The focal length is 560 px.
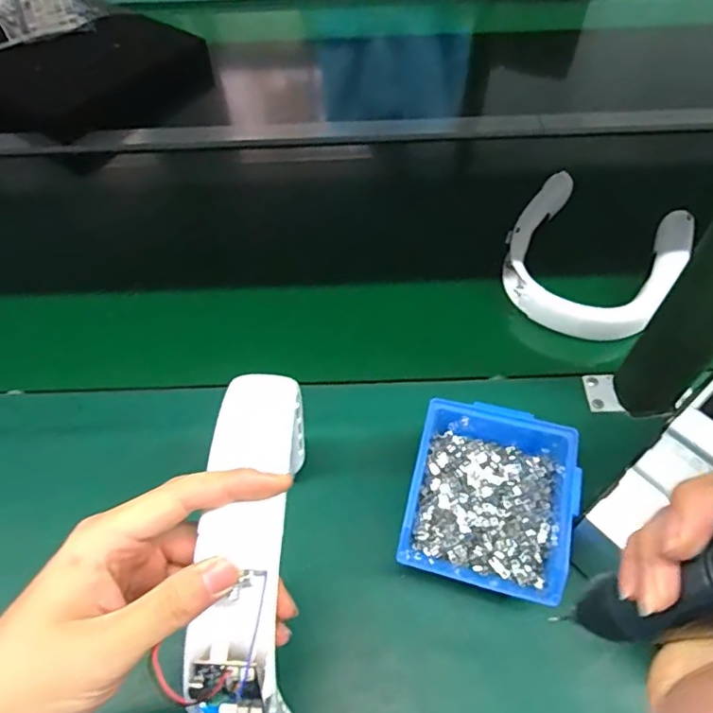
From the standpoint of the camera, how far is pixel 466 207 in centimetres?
145.3

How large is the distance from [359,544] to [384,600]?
0.049 meters

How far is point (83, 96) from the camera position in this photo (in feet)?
3.015

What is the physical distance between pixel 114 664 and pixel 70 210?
4.776 feet

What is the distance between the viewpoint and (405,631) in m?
0.440

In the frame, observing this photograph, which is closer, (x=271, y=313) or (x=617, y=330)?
(x=617, y=330)

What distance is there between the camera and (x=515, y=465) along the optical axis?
18.96 inches

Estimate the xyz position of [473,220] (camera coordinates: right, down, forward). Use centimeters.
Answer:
(30.6, -35.5, 145.7)

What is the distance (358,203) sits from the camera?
4.864 ft

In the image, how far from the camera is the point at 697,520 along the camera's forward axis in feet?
0.658

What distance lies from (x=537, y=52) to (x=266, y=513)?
1206 millimetres

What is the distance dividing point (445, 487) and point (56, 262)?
1.509m

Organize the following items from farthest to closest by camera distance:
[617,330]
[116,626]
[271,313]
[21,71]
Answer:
[21,71], [271,313], [617,330], [116,626]

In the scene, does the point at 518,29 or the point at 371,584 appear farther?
the point at 518,29

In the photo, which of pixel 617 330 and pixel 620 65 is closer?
pixel 617 330

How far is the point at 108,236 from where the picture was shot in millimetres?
1537

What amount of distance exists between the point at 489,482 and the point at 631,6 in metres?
1.093

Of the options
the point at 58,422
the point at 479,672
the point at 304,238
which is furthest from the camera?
the point at 304,238

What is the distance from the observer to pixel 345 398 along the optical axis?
0.537 meters

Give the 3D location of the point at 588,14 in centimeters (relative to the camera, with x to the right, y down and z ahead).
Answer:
(45.5, -66.9, 109.0)

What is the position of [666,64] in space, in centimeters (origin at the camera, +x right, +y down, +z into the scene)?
(65.9, -62.0, 118.4)

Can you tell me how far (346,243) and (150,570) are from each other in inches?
51.84

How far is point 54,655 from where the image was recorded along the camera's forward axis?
0.792ft
